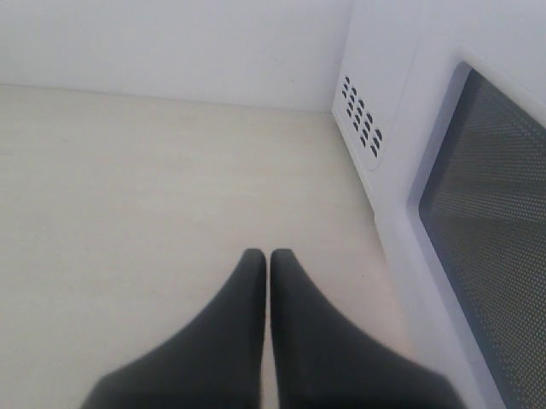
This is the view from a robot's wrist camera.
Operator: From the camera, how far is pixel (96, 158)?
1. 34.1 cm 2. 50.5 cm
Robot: 2
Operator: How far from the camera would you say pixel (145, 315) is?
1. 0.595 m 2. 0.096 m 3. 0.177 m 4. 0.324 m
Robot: 4
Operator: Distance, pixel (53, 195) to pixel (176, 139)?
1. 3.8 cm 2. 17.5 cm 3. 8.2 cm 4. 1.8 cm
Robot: 2
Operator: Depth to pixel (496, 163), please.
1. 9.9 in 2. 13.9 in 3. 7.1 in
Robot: 1
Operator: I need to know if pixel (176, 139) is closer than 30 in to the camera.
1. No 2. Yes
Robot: 2
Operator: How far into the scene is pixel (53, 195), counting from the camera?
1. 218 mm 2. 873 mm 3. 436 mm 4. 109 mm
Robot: 3
